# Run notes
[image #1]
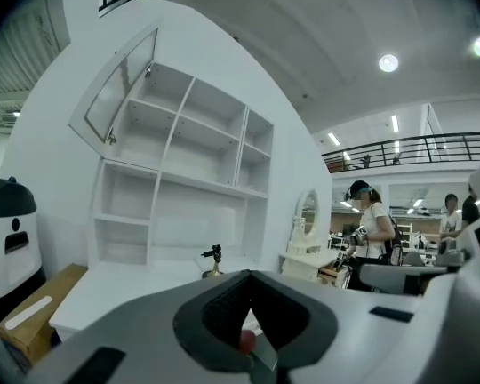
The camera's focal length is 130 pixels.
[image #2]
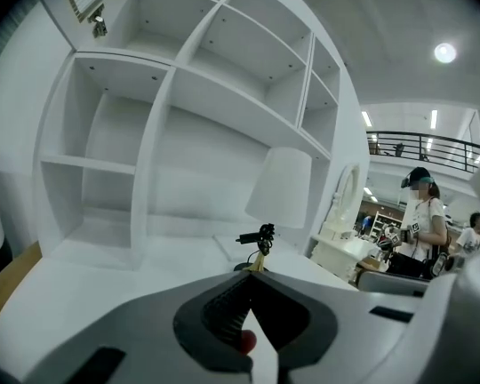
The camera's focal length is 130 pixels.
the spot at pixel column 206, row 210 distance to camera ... 0.60 m.
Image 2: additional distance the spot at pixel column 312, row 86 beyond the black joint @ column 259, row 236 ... 0.16 m.
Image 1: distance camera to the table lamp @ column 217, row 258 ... 0.61 m.
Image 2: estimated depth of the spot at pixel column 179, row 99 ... 0.39 m.
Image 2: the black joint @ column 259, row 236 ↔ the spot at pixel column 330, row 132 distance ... 0.63 m.
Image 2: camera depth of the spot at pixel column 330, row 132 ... 0.57 m.
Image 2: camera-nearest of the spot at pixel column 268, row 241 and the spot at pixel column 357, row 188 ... The spot at pixel column 268, row 241.
